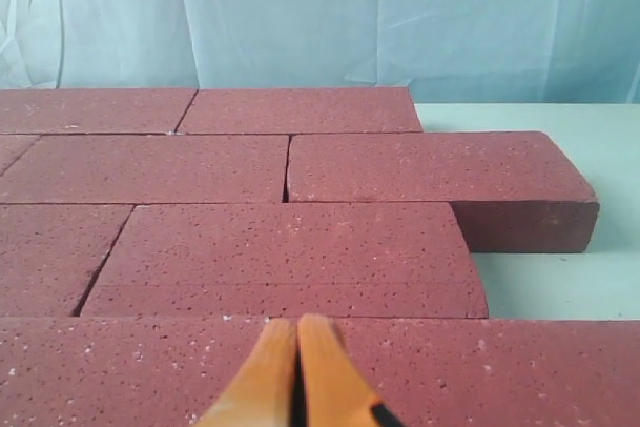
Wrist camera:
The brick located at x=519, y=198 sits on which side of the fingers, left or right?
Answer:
right
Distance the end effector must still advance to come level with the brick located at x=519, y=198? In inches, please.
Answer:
10 inches
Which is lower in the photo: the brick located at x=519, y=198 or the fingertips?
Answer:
the fingertips
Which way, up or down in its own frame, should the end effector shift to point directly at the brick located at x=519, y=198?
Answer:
down
